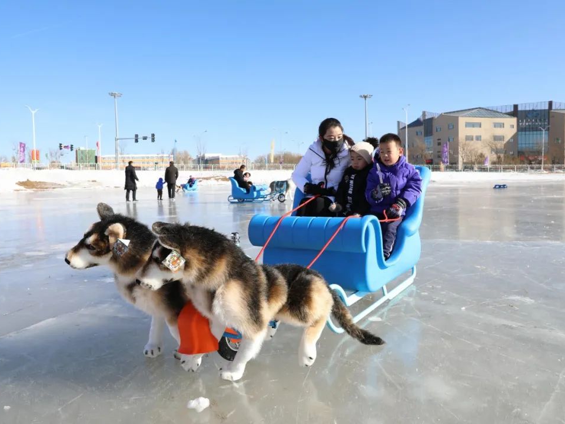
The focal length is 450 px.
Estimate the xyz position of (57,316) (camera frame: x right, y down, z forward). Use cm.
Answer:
(-164, 76, 327)

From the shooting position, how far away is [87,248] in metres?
2.19

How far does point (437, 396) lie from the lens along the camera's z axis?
2.03 meters

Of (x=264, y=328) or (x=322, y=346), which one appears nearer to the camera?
(x=264, y=328)

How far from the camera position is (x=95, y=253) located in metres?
2.20

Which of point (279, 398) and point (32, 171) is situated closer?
point (279, 398)

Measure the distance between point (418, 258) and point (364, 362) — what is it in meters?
1.64

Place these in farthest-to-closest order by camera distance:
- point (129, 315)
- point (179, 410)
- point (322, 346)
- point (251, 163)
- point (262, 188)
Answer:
point (251, 163)
point (262, 188)
point (129, 315)
point (322, 346)
point (179, 410)

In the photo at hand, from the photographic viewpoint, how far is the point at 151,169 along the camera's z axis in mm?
41296

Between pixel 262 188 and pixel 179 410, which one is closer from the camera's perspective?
pixel 179 410

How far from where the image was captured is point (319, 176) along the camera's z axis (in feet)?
12.9

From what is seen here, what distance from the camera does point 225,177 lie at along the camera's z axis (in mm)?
37848

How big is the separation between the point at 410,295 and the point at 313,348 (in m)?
1.68

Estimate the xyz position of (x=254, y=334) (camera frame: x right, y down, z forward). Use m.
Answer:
(-0.13, 0.55, 2.01)

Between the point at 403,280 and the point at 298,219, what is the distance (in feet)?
5.00

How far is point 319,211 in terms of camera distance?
3694mm

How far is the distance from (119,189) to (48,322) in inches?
932

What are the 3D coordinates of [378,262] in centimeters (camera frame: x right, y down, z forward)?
(66, 35, 306)

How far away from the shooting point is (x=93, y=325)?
305 cm

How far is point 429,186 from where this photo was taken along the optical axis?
26.2m

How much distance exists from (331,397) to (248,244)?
3984mm

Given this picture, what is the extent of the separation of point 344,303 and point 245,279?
3.09 feet

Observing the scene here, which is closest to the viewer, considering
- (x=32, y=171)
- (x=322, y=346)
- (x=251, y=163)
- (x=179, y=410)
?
(x=179, y=410)
